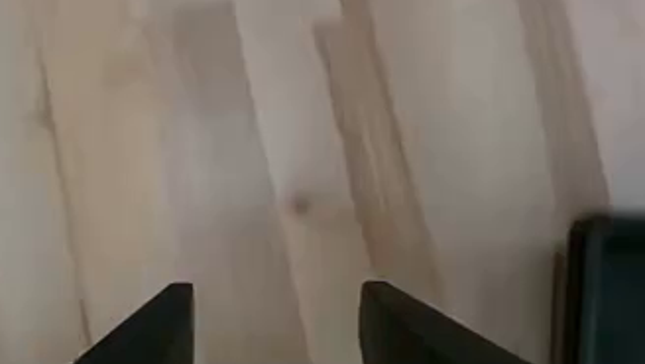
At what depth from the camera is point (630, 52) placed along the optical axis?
281 mm

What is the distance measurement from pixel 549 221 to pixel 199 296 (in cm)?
15.2

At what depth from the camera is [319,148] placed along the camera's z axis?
280 millimetres

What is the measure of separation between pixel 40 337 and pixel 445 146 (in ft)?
0.659

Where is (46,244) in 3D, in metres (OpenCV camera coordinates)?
(-0.127, 0.029, 0.280)

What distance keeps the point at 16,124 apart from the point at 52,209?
0.042m

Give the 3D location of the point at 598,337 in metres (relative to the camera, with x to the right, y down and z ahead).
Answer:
(0.110, 0.063, 0.272)

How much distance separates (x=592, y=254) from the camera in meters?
0.271

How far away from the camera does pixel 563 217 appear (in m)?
0.283

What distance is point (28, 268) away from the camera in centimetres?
28.0

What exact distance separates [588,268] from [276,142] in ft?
0.446

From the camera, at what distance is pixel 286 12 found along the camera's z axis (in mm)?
278

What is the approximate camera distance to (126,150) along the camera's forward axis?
0.279 meters

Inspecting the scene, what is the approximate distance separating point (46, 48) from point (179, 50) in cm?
6.1

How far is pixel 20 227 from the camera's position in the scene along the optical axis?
0.280 m

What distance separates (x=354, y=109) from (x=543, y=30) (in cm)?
8.2

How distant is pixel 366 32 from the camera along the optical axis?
0.279 metres

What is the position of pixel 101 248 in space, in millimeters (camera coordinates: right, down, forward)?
(-101, 30, 281)
